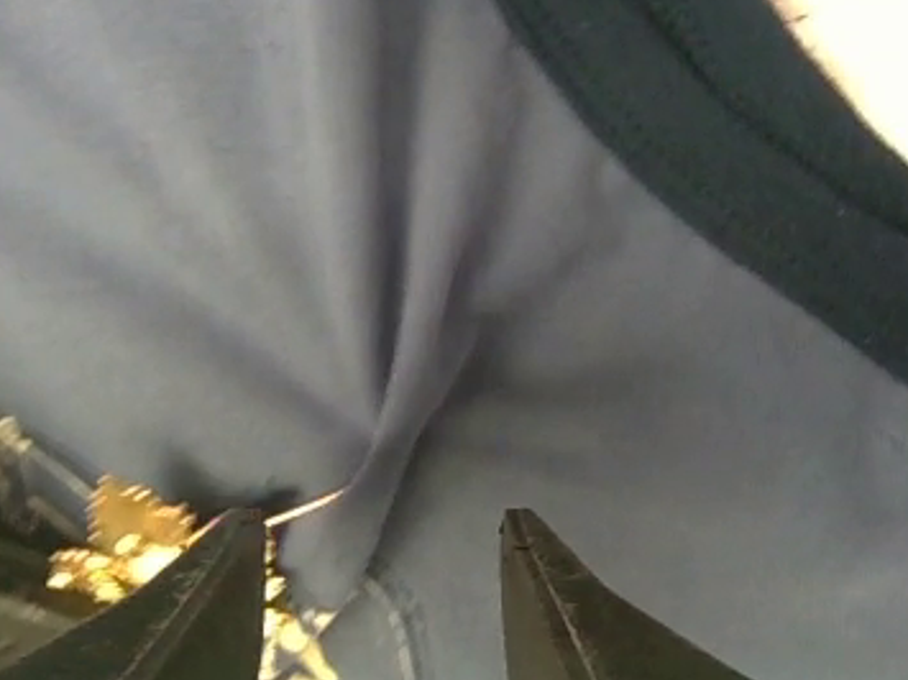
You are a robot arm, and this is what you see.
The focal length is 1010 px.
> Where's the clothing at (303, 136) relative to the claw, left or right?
Left
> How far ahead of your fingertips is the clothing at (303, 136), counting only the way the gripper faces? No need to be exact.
0.06 m
